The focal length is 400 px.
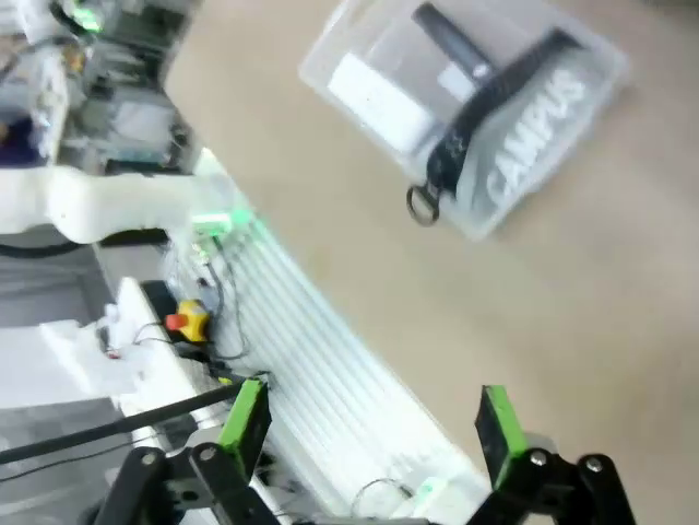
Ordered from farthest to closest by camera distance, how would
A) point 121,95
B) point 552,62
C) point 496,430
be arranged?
point 121,95, point 552,62, point 496,430

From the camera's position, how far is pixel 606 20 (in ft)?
0.922

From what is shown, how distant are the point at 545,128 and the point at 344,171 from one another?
0.254 meters

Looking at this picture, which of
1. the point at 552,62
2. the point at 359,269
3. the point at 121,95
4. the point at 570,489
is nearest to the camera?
the point at 570,489

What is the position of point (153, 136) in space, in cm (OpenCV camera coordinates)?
(-120.1, -81.8, 210.7)

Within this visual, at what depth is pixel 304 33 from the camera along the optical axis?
19.87 inches

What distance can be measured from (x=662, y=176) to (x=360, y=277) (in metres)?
0.361

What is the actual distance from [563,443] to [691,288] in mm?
208

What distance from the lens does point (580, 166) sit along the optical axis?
12.82 inches

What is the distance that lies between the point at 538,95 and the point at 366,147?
0.220 m

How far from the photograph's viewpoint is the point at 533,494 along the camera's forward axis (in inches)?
3.17

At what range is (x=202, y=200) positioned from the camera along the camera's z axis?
2.535 feet

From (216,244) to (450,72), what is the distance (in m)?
0.616

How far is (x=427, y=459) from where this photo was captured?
615 millimetres

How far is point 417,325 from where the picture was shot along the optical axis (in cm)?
44.9

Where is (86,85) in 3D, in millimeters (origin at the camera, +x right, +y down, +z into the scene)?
(-1392, -973, 1592)

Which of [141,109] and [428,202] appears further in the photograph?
[141,109]

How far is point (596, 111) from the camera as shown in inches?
12.10

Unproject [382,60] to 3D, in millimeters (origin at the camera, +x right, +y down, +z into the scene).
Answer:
(39, -256, 436)

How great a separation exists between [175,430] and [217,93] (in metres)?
0.702

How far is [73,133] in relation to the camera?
5.913 ft

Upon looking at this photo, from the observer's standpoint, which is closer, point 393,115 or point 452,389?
point 393,115

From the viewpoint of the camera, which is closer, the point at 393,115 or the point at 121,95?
the point at 393,115
